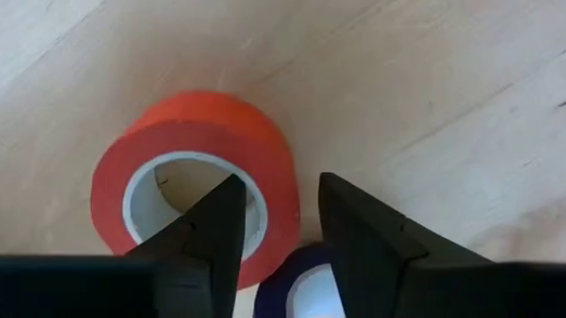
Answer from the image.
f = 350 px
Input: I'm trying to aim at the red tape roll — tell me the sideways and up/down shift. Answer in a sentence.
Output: Aligning the claw with the red tape roll in the gripper's own frame takes 2.2 centimetres left and 2.3 centimetres up.
